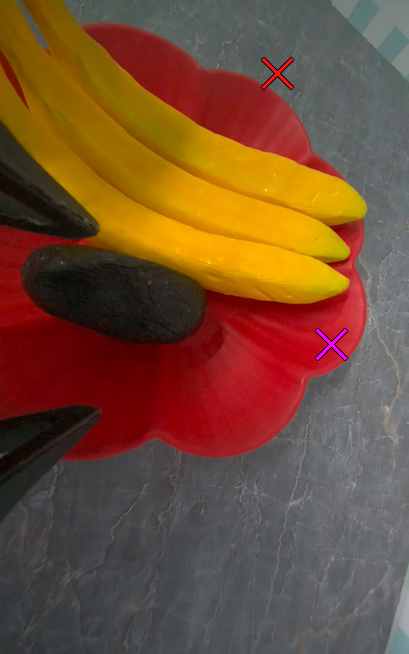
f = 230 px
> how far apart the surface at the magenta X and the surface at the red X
296mm.
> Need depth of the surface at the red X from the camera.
244mm.
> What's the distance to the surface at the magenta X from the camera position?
151mm.
